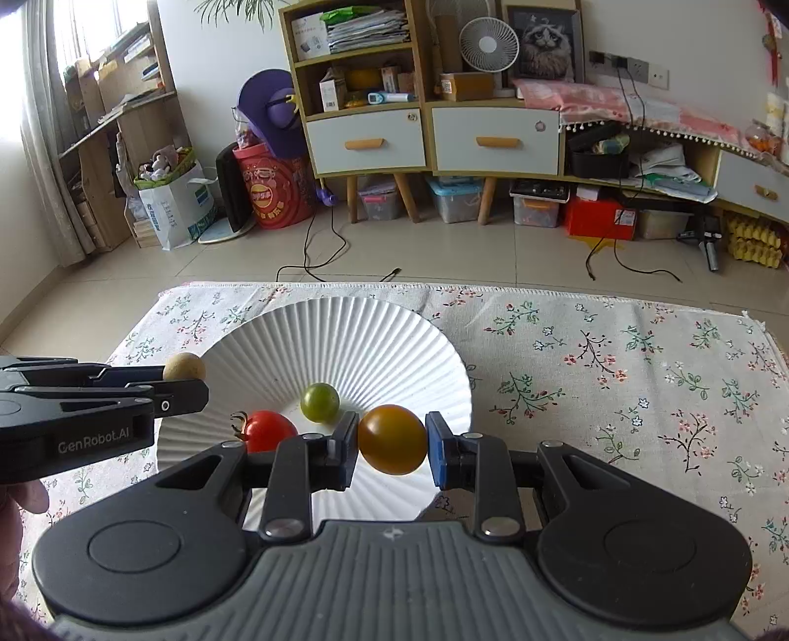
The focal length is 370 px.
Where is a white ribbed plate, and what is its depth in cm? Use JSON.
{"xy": [345, 336], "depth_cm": 27.9}
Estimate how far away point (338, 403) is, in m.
0.245
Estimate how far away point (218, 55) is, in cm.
103.8
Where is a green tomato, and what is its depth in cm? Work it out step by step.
Pixel: (320, 401)
Edges: (315, 423), (325, 382)
Size in the image = sqrt((325 - 315)**2 + (423 - 382)**2) = 42 px
Real size ~ 2.8 cm
Depth = focal length * real size / size in the image = 370 * 2.8 / 42 = 24.7 cm
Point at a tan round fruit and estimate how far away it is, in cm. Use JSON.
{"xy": [184, 368], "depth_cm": 18.0}
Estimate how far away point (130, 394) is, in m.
0.125
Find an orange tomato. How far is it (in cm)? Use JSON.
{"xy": [391, 439], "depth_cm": 13.3}
